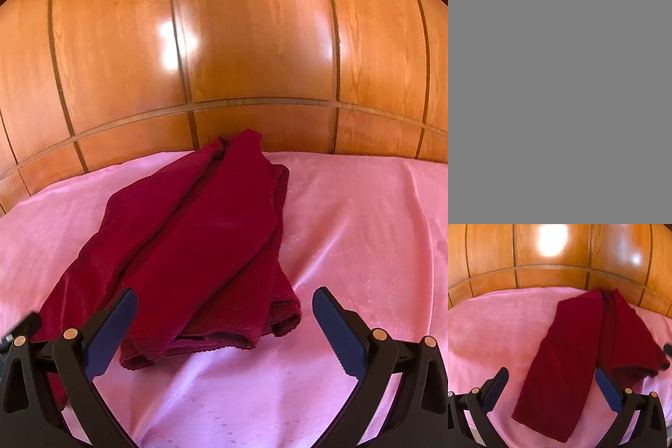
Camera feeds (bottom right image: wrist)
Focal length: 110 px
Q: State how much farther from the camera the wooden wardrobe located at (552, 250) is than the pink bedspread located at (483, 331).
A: 15.4 centimeters
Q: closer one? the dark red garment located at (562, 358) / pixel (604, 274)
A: The dark red garment located at (562, 358)
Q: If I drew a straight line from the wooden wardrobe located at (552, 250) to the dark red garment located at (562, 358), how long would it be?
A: 51.2 centimeters
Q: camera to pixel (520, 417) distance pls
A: 11.4 centimeters
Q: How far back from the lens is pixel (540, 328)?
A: 26.8 centimeters
